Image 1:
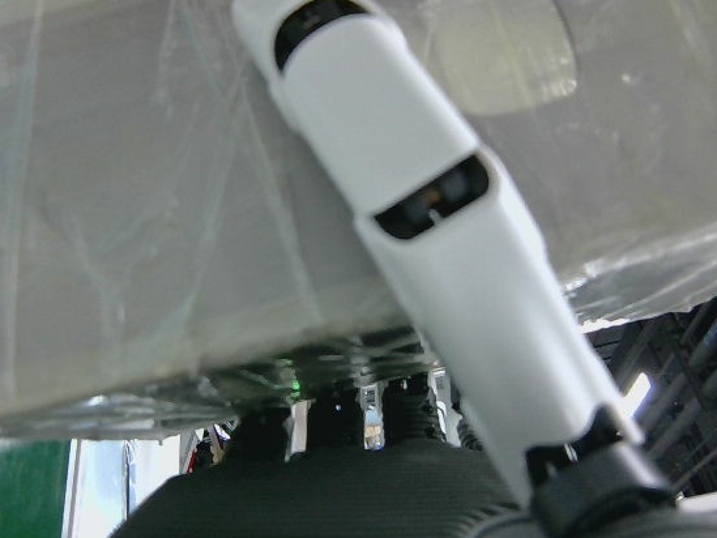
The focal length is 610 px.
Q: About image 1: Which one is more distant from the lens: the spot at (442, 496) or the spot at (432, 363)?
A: the spot at (432, 363)
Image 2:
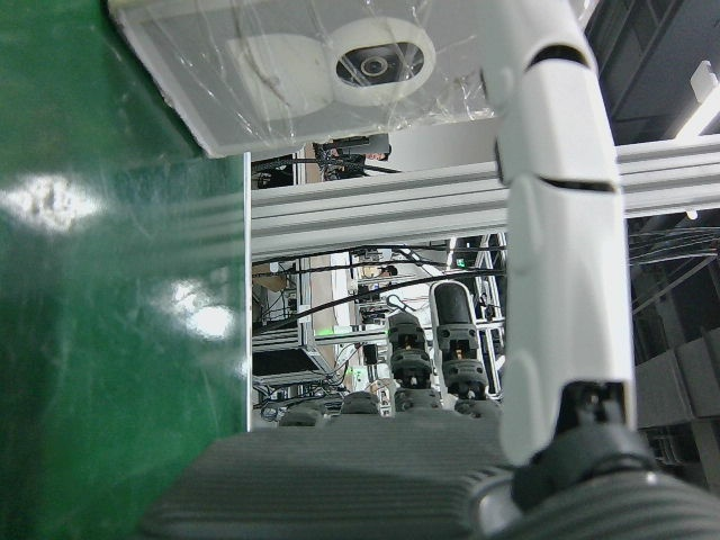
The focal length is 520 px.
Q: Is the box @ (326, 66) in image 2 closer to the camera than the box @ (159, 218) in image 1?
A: no
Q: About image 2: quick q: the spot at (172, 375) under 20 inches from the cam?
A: yes
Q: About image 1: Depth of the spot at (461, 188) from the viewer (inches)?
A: approx. 3.1 inches
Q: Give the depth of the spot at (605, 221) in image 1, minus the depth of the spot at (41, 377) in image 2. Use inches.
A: -1.2 inches
